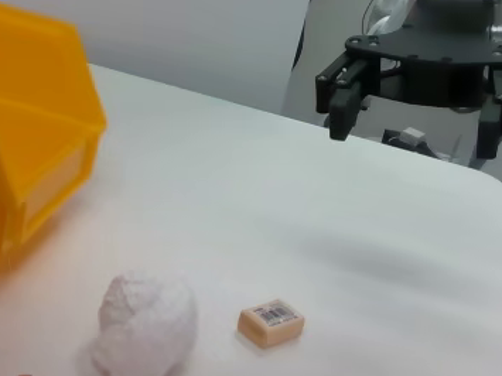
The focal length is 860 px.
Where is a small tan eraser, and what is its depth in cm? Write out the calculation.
Position in the image: (270, 322)
Edges: (240, 333), (299, 315)
Apparent size = √((299 − 240)² + (333 − 315)²) = 62 px
True size ≈ 3.5 cm
Distance = focal length × true size / apparent size = 860 × 3.5 / 62 = 48.5 cm
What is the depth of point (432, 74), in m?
0.45
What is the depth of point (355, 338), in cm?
49.6
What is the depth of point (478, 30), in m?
0.50
